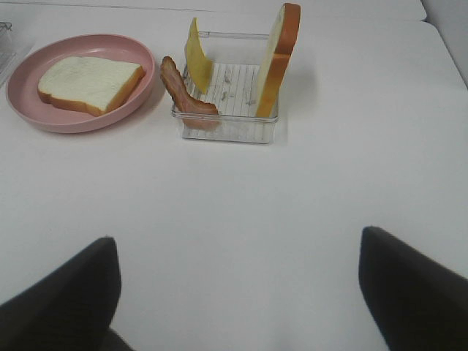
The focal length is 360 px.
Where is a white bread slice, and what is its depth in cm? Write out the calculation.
Location: (93, 85)
Endpoints: (41, 78), (130, 92)
Span in the image = √((130 - 41)² + (92 - 78)²) = 90 px
Actual span ≈ 13.2 cm
Depth = focal length × actual span / span in the image = 360 × 13.2 / 90 = 52.8 cm
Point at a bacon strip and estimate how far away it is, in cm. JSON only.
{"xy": [189, 105], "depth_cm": 45.9}
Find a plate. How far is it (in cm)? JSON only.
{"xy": [112, 47], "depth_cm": 59.6}
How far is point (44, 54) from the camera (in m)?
0.569
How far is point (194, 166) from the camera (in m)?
0.457
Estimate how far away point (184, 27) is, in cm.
66.2
